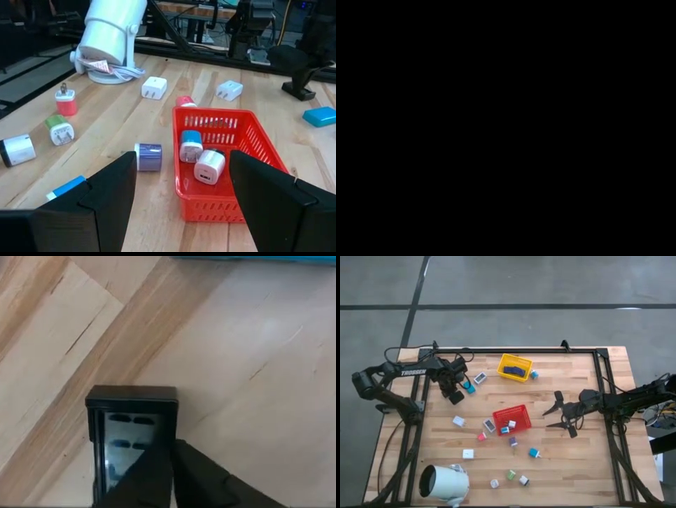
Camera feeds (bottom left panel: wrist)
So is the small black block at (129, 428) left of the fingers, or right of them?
Left.
